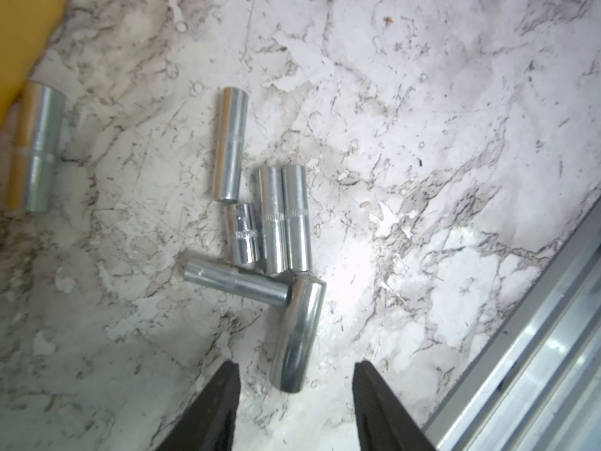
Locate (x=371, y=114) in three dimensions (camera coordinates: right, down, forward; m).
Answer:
(0.037, -0.055, 0.135)

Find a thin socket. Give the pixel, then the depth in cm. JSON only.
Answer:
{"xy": [236, 285], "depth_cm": 10.8}

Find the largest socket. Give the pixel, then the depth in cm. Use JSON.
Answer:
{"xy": [298, 332], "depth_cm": 11.0}

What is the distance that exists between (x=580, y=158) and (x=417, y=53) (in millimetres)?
134

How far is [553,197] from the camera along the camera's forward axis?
6.60 inches

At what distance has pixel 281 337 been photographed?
11.3 centimetres

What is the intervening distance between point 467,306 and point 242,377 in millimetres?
131

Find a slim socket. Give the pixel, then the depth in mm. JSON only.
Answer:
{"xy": [230, 144], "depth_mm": 107}

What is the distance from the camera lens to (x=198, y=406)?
0.068 m

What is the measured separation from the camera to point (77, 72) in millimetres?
100

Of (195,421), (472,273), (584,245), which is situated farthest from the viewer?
(584,245)

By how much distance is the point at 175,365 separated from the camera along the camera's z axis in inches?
4.29

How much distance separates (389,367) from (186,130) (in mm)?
151

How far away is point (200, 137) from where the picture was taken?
112 mm

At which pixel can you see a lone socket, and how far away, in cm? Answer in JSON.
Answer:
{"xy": [35, 146], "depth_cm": 9.0}

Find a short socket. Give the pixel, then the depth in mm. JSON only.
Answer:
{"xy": [244, 234], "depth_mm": 108}

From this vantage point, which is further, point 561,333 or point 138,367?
point 561,333

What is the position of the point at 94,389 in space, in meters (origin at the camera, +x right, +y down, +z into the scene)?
(-0.087, 0.064, 0.101)

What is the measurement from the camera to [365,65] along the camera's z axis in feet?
0.439

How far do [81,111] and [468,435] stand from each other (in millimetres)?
250

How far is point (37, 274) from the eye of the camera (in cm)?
9.6

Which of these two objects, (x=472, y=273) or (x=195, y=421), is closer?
(x=195, y=421)
